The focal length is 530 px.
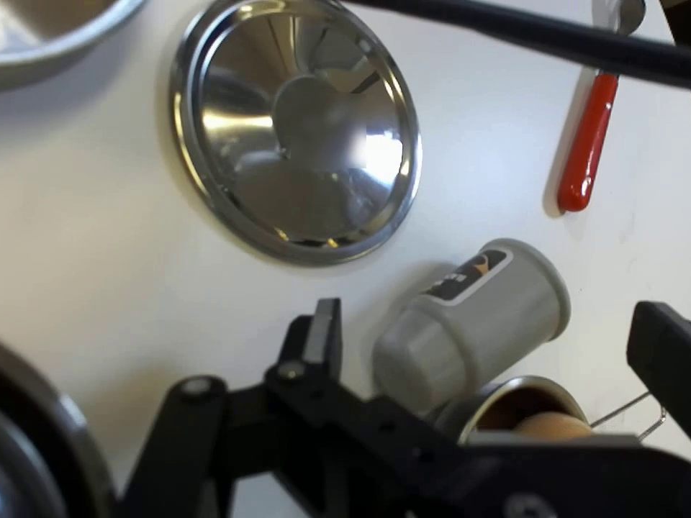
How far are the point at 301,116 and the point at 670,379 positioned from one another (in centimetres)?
13.9

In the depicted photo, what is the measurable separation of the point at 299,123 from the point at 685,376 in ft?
0.456

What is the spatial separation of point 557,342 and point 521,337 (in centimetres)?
7.6

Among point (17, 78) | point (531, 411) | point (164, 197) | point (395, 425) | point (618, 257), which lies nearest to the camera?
point (395, 425)

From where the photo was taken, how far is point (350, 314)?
18.8cm

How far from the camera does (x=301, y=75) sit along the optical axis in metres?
0.187

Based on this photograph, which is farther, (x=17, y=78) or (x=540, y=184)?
(x=540, y=184)

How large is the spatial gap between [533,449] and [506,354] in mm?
91

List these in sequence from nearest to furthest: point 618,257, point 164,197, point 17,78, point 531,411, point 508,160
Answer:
point 17,78 < point 164,197 < point 531,411 < point 508,160 < point 618,257

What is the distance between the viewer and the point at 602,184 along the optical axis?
0.289 m

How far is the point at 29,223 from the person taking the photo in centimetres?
14.2

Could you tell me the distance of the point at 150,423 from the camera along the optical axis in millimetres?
151

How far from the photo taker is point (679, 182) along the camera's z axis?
13.62 inches

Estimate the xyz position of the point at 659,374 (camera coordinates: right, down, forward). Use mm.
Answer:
(85, 31, 137)

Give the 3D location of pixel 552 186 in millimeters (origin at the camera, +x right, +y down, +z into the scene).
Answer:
(105, -37, 261)

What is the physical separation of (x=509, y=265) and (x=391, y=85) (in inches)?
3.31

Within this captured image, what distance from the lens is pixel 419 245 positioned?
209 millimetres

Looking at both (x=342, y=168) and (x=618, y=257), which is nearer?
(x=342, y=168)

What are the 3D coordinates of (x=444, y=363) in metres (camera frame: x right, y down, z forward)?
(0.032, 0.034, 0.170)

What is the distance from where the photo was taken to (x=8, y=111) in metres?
0.143

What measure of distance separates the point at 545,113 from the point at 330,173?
0.463ft

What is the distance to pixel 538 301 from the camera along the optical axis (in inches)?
7.29
